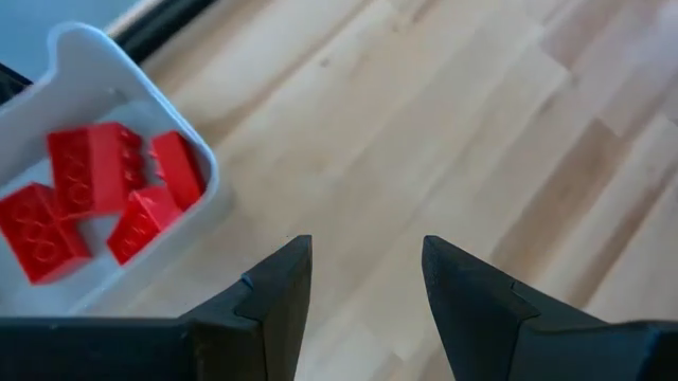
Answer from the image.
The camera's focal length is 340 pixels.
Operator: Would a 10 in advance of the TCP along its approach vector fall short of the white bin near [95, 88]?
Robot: no
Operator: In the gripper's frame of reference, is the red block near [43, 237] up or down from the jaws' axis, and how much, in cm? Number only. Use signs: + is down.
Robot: 5.3
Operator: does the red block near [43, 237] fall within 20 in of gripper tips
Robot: yes
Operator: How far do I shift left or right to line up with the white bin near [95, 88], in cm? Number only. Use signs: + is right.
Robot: -19.0
